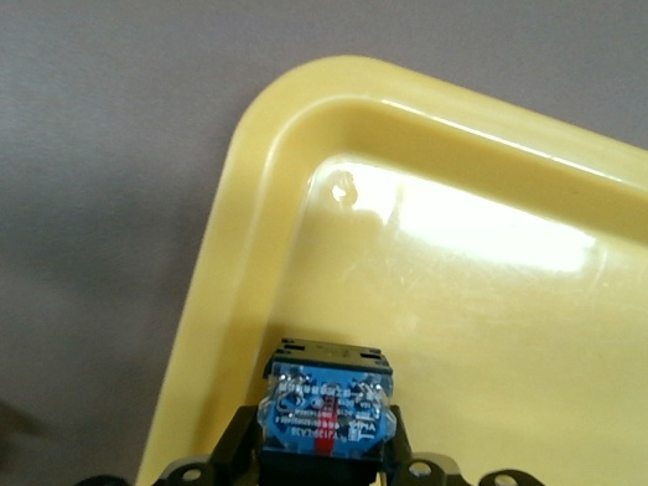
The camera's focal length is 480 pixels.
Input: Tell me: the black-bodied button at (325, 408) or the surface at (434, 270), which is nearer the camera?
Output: It's the black-bodied button at (325, 408).
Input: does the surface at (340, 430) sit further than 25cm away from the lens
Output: no
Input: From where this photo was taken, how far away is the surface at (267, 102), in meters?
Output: Maybe 0.142m.
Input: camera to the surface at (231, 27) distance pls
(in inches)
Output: About 6.7in.
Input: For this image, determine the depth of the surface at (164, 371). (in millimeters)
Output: About 175mm from the camera.
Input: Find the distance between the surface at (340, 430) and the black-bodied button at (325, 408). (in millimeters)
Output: The distance is about 7mm.
